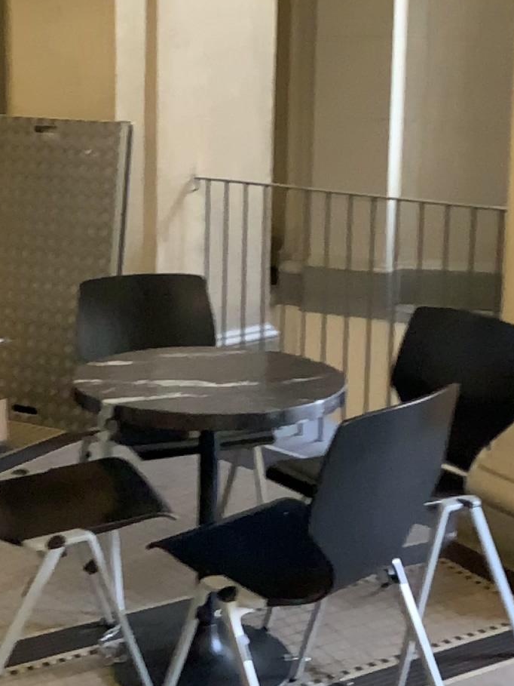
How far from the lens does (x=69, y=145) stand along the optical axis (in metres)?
4.79

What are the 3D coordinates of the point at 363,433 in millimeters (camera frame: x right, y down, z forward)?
(200, 169, 2282)

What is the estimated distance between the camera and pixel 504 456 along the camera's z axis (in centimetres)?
365

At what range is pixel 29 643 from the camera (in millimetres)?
3036

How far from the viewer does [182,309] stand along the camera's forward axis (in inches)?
145

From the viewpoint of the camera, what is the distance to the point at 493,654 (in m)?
3.10

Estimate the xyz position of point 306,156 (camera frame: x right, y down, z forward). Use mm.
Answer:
(203, -759, 4892)

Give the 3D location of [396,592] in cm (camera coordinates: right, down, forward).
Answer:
(30, 53, 264)

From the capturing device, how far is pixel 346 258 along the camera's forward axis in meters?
4.61

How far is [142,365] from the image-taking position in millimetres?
3092

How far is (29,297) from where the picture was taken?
4.91 meters

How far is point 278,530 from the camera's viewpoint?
8.41 feet
